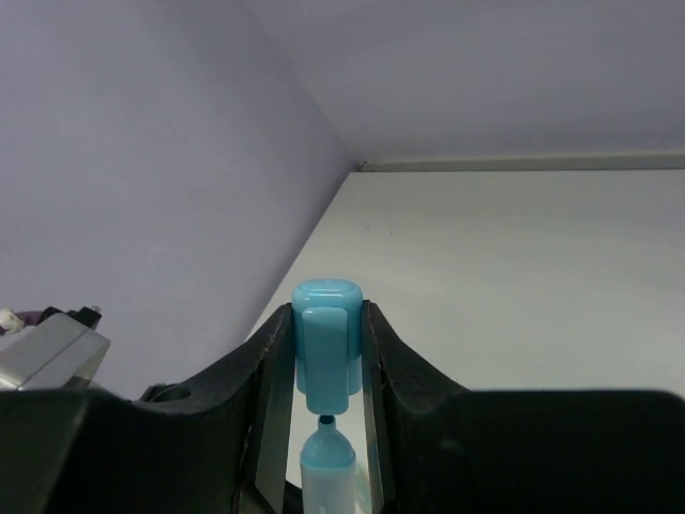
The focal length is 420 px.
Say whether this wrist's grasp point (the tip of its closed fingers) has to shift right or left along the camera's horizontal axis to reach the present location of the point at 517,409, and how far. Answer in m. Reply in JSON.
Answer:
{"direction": "right", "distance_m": 0.019}

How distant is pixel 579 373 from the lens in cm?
42.1

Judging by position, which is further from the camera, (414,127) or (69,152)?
(414,127)

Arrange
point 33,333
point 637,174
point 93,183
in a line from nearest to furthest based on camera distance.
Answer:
1. point 33,333
2. point 637,174
3. point 93,183

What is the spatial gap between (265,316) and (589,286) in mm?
494

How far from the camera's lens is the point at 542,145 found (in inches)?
24.10

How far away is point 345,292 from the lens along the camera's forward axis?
0.444 ft

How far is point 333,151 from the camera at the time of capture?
84.2 centimetres

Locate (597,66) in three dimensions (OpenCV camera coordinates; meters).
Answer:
(0.291, -0.222, 0.481)

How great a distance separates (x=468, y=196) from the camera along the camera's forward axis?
64.8 centimetres

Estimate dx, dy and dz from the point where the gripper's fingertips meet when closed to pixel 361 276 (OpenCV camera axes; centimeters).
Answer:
(3.1, 0.7, 51.9)

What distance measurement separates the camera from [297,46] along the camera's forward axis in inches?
27.12

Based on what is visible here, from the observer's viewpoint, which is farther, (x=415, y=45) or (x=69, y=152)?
(x=415, y=45)

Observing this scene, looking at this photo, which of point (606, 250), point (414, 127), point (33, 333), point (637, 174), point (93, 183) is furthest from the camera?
point (414, 127)

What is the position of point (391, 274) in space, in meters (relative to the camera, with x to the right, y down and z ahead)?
(0.070, 0.022, 0.637)

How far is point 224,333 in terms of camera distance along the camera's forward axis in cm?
72.6

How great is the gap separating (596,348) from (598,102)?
0.303 metres

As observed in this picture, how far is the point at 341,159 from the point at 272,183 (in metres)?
0.178

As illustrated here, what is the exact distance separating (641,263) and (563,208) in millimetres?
123

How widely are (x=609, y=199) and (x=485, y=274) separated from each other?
0.571 feet

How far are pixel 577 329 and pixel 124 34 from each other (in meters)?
0.668

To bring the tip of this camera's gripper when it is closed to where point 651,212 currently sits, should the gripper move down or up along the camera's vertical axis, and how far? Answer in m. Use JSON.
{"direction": "up", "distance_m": 0.073}

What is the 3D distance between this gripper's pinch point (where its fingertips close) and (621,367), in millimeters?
383

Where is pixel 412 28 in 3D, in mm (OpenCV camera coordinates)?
(90, -307, 556)

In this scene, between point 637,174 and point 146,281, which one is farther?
point 146,281

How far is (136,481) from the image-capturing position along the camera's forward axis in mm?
41

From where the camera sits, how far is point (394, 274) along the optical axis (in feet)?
2.082
